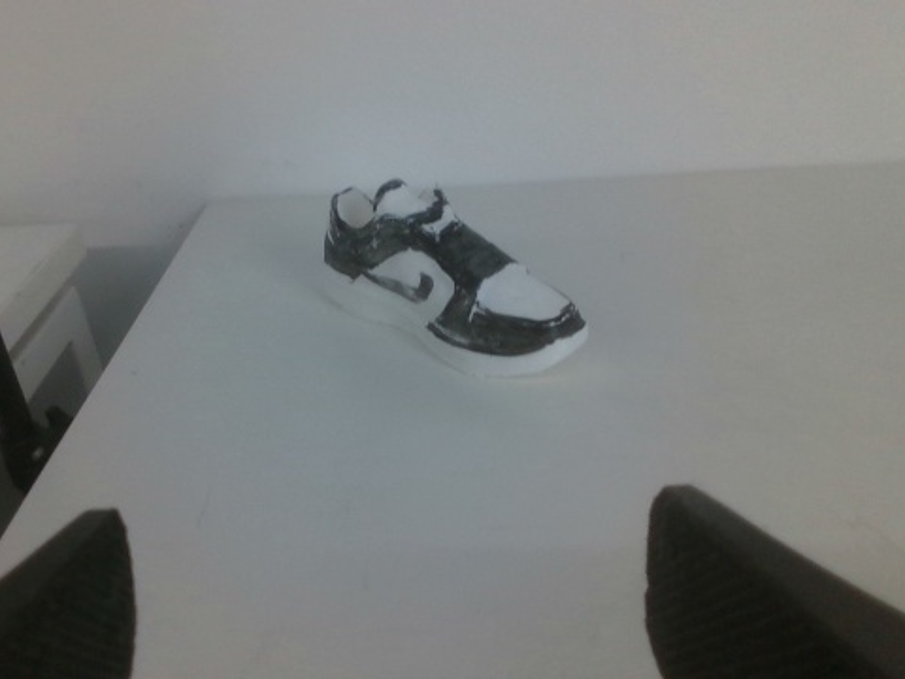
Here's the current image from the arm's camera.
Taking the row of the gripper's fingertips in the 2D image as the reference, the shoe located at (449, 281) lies above it.
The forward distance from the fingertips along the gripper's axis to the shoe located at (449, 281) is 30 cm.
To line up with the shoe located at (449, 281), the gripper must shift right.
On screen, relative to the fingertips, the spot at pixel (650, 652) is lower.
